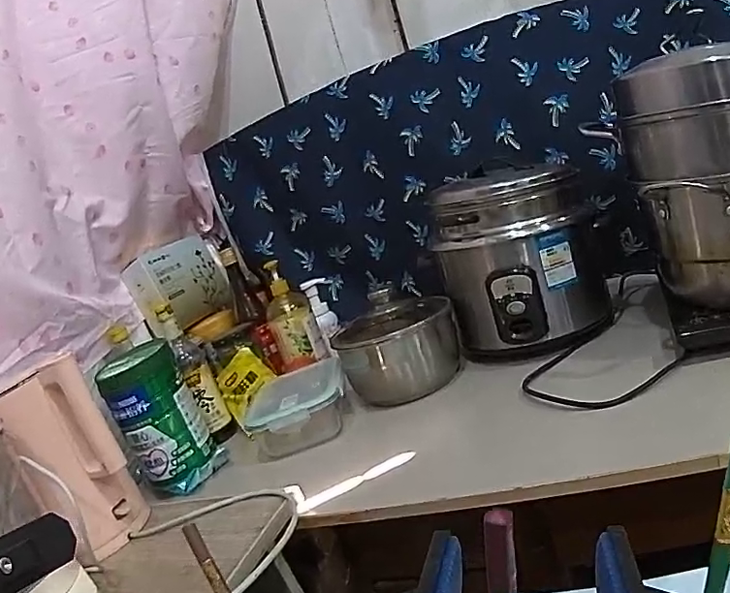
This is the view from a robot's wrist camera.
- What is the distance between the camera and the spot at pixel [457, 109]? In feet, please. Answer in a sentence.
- Looking through the camera, the spot at pixel [457, 109] is about 3.4 ft away.
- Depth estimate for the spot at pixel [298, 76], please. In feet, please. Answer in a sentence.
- Looking through the camera, the spot at pixel [298, 76] is about 4.1 ft away.
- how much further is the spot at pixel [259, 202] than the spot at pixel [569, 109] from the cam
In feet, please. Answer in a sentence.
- The front-to-back separation from the spot at pixel [569, 109] back to the spot at pixel [259, 202] is 1.0 ft.
